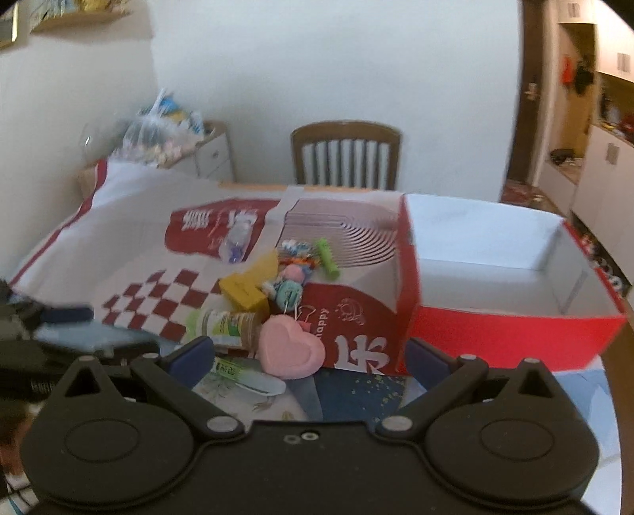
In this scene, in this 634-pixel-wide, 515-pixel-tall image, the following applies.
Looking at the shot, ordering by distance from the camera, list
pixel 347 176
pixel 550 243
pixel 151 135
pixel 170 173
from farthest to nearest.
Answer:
pixel 347 176 > pixel 151 135 > pixel 170 173 > pixel 550 243

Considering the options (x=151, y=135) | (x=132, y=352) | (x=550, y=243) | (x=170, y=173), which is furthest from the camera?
(x=151, y=135)

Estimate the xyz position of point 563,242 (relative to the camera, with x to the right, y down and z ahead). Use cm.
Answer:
(39.0, -4.4, 32.9)

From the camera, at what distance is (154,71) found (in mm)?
1025

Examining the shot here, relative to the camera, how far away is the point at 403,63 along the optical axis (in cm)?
91.2

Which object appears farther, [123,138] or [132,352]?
[123,138]

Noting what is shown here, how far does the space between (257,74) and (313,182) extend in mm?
554

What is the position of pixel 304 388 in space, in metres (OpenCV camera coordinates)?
(-0.007, 0.123, 0.292)

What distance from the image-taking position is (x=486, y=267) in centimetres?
41.3

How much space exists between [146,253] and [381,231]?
1.418ft

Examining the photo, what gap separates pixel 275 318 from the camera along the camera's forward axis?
315 millimetres

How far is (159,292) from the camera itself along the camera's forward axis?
0.400 meters

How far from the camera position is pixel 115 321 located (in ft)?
1.193

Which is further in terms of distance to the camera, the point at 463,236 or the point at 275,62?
the point at 275,62

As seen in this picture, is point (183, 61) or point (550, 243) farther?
point (183, 61)

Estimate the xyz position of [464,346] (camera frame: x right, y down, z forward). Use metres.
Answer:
(0.145, 0.072, 0.245)

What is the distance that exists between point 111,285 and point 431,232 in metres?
0.536

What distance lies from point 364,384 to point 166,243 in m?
0.440

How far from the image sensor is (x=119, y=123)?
0.776m

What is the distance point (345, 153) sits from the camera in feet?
3.928

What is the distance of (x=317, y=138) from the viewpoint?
3.687 ft

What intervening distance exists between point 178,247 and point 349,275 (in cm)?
31.2

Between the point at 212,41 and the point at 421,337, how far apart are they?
137.3 centimetres
